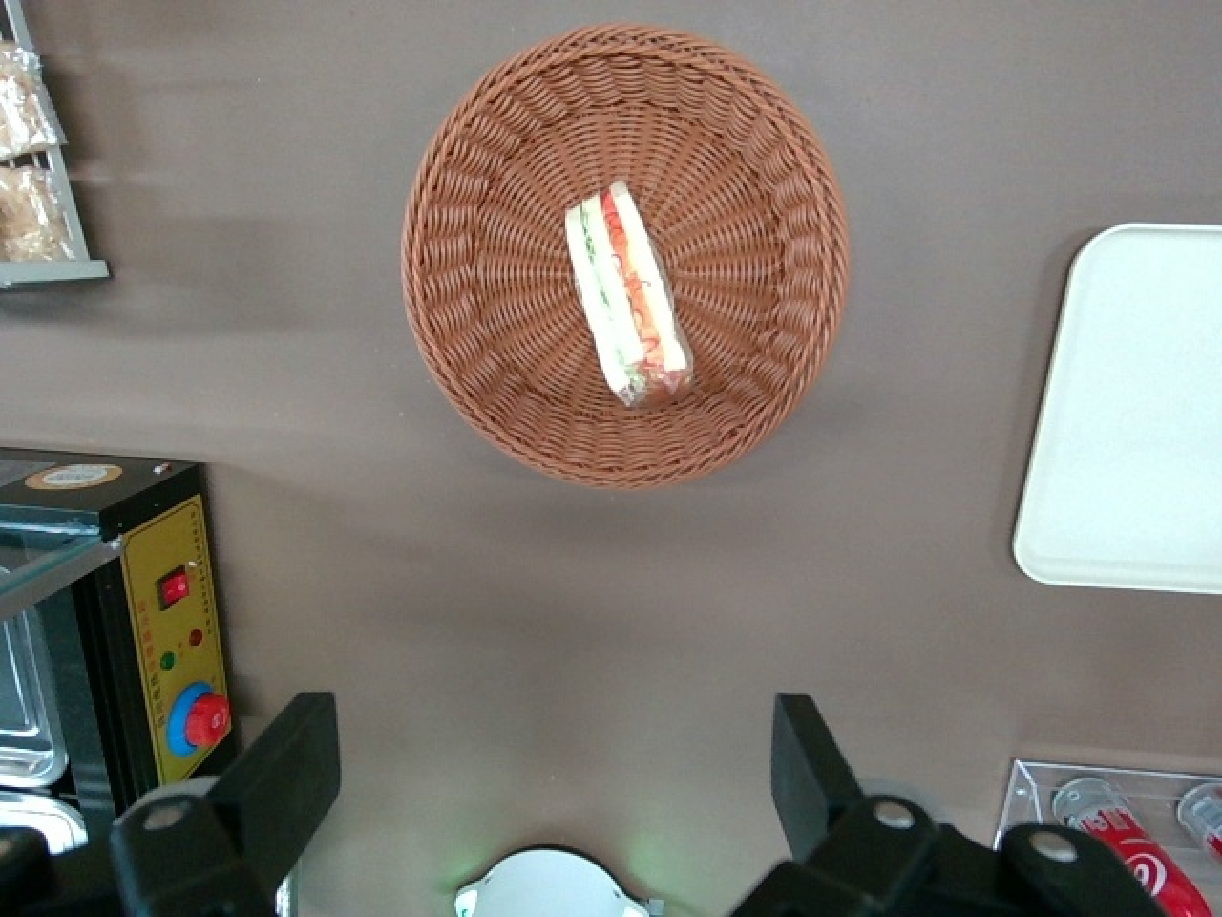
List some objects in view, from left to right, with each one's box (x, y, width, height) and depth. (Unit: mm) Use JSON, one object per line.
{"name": "black toaster oven", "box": [0, 449, 237, 401], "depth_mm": 526}
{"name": "brown wicker basket", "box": [403, 25, 445, 464], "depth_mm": 498}
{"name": "packaged bread", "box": [565, 181, 128, 228], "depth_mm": 429}
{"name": "white tray", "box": [1014, 224, 208, 370], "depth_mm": 545}
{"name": "red soda can", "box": [1052, 778, 159, 139], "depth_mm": 605}

